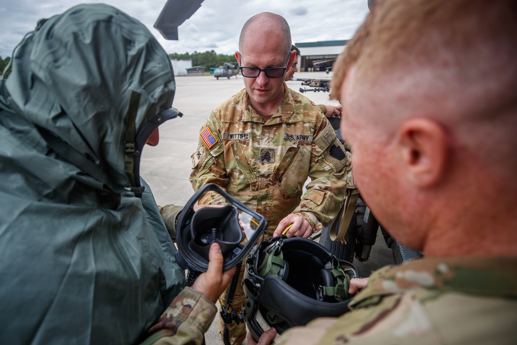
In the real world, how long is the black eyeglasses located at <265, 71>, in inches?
Roughly 5.0 inches at its longest.
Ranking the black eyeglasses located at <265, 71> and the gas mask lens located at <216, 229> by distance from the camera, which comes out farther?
The black eyeglasses is further away.
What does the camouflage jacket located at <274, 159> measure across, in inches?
I'd put it at 19.0 inches.
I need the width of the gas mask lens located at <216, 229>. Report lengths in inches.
It measures about 6.9 inches.
